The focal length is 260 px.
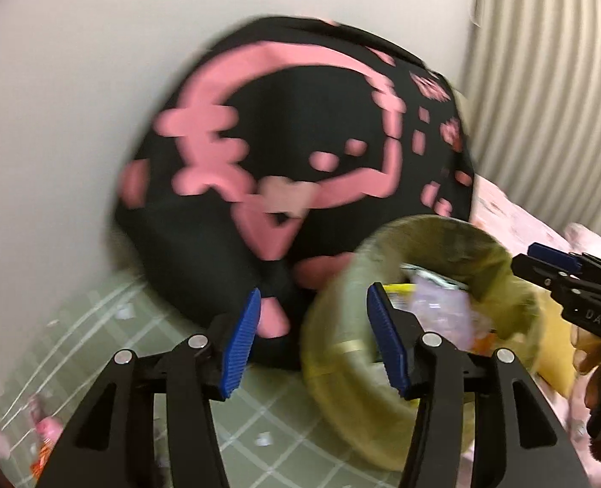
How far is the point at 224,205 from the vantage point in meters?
0.233

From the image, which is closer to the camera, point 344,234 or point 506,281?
point 506,281

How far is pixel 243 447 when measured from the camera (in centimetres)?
19.7

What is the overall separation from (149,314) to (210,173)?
14.4 centimetres

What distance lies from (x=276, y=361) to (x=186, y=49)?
31.8 centimetres

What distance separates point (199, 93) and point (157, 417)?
316 millimetres

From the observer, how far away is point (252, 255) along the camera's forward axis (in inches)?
9.97

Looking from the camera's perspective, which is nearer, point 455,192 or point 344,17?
point 344,17

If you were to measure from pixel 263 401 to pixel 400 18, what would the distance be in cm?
76.5

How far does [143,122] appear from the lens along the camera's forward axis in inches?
7.77

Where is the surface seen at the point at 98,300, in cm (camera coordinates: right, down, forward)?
(-21.5, 6.3, 21.2)

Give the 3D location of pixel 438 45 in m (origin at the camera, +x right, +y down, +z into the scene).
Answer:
(0.510, -0.736, 0.659)

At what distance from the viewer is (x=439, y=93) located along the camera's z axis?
0.532m

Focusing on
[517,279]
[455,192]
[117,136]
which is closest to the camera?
[117,136]

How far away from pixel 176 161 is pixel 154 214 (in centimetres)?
4.7

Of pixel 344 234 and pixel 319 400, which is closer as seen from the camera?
pixel 319 400

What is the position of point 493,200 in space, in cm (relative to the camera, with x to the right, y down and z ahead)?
(94.0, -20.3, 100.8)

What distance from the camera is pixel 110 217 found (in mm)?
218

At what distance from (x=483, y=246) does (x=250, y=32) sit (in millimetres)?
343

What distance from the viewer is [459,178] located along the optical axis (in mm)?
800

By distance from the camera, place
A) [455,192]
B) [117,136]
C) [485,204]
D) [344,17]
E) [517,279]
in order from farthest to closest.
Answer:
[485,204] → [455,192] → [344,17] → [517,279] → [117,136]

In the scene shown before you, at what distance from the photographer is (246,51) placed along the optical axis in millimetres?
192

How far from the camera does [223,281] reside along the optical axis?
0.213 metres
